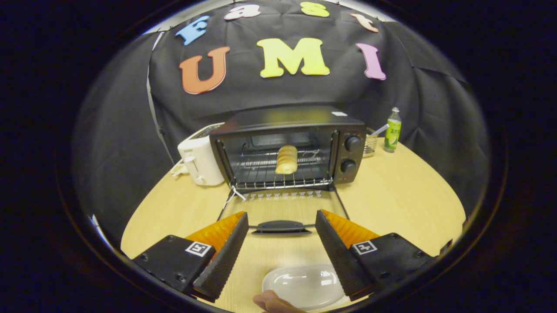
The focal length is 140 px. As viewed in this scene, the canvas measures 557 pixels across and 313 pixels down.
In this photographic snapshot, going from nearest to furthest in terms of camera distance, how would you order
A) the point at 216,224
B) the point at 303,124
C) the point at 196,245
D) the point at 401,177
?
1. the point at 196,245
2. the point at 216,224
3. the point at 303,124
4. the point at 401,177

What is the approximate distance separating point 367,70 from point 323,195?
0.80 meters

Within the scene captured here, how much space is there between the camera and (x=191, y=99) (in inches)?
24.69

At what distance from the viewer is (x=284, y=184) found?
1.069 ft

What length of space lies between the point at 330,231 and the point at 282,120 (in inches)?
9.72

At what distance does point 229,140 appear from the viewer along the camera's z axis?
11.96 inches

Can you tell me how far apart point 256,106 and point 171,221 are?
663 mm

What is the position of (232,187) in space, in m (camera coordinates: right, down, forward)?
(-0.120, 0.070, 0.324)

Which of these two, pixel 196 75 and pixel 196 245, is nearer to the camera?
pixel 196 245

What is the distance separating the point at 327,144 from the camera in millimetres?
306

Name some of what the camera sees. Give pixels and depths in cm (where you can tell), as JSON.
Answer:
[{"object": "empty white plate", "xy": [305, 284]}, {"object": "white toaster", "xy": [200, 158], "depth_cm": 31.9}, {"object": "table", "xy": [404, 195]}, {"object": "black toaster oven", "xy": [300, 126], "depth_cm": 24.6}, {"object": "green bottle", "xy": [393, 130], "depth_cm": 42.0}, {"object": "wire rack", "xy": [261, 171]}]

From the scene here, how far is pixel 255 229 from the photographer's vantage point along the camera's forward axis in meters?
0.24

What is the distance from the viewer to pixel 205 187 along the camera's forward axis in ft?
1.28

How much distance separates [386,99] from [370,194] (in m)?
0.72

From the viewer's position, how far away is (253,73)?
0.58 m

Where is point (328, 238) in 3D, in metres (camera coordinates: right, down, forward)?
(0.039, 0.074, 0.099)

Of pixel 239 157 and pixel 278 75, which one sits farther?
pixel 278 75

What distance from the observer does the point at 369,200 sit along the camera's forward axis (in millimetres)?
281
